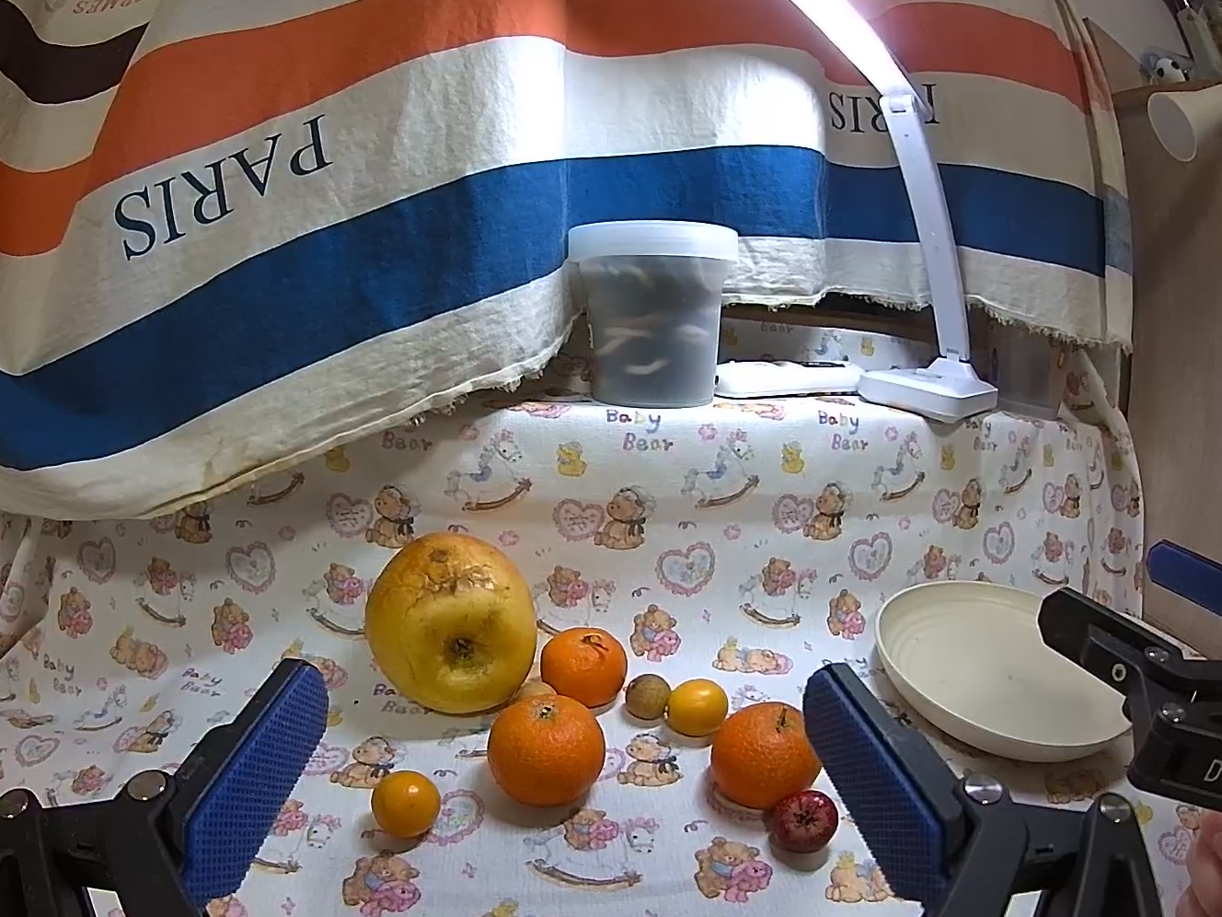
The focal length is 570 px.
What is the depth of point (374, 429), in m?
0.264
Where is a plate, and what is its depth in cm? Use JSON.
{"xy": [960, 648], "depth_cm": 29.0}
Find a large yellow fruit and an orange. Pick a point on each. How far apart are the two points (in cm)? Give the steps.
Large yellow fruit: pixel (449, 610), depth ~ 24.5 cm
Orange: pixel (546, 744), depth ~ 20.8 cm
Difference in the image plane ~ 6.4 cm
Depth difference = 24.5 - 20.8 = 3.7 cm
Distance = sqrt(difference in the image plane**2 + depth difference**2) = sqrt(6.4**2 + 3.7**2) = 7.4 cm
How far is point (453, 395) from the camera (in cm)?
27.6
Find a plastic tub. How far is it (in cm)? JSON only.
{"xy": [653, 278], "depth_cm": 29.2}
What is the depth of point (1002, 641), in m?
0.287
